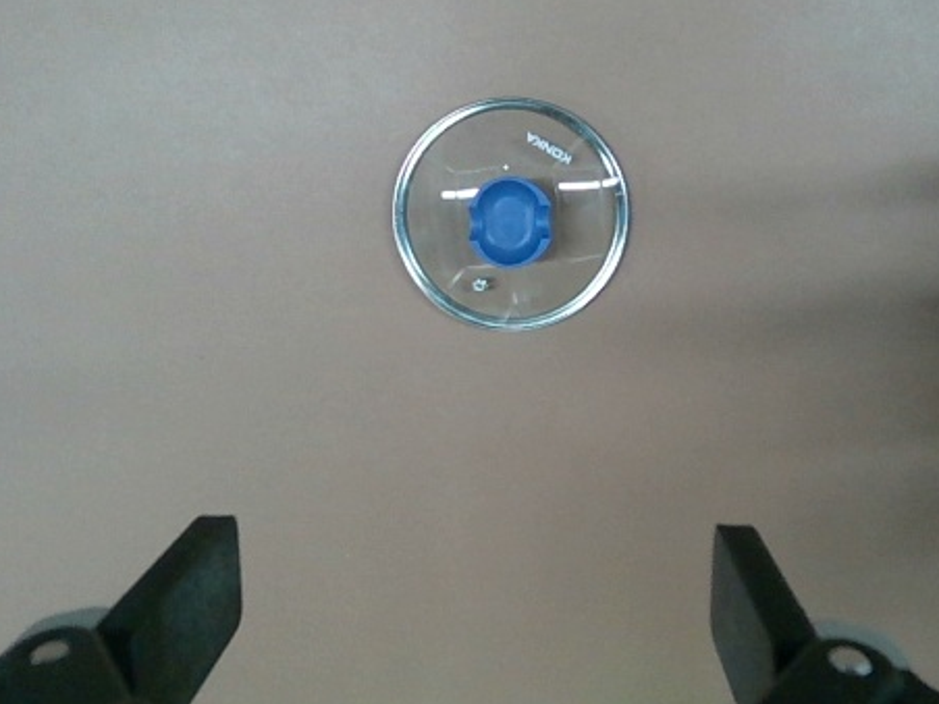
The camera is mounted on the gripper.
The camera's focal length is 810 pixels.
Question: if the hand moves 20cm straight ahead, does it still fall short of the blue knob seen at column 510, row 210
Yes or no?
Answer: Yes.

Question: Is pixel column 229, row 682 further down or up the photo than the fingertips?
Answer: Down.

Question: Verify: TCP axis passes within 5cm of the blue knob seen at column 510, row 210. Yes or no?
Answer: No.

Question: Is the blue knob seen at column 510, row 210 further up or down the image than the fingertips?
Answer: Up.

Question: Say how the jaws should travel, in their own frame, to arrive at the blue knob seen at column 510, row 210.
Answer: Left by 0.2cm, up by 6.6cm, forward by 38.4cm.

